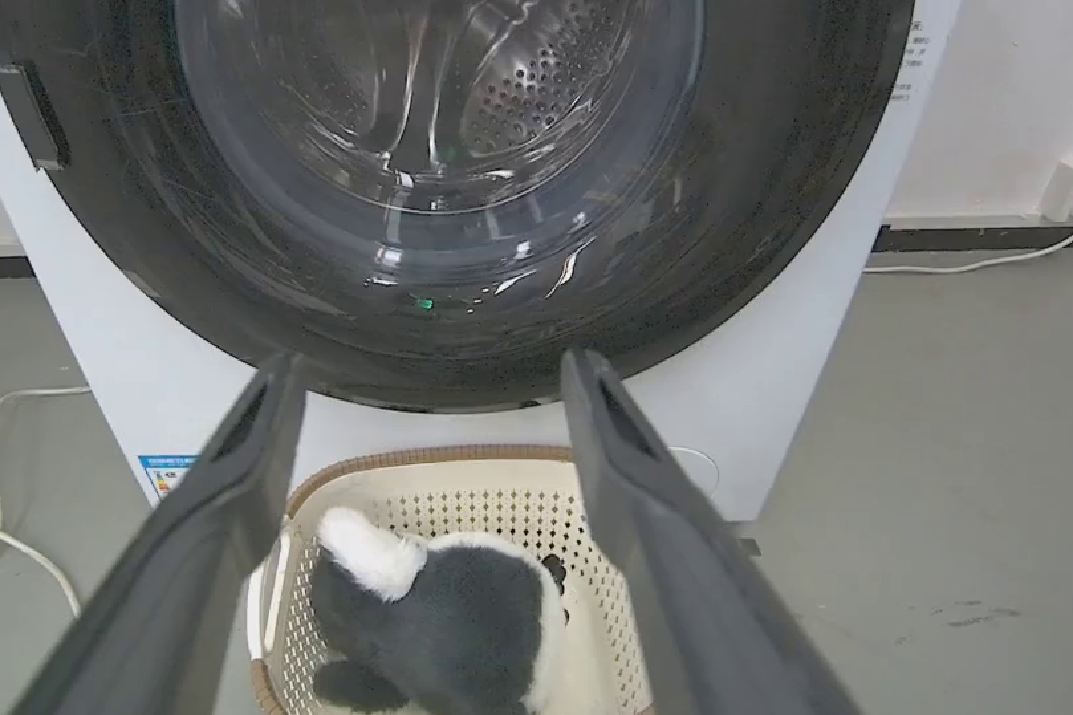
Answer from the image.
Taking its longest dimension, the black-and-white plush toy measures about 208 mm.
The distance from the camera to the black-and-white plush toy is 483 mm.
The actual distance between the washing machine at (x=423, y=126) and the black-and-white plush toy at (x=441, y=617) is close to 357 mm.
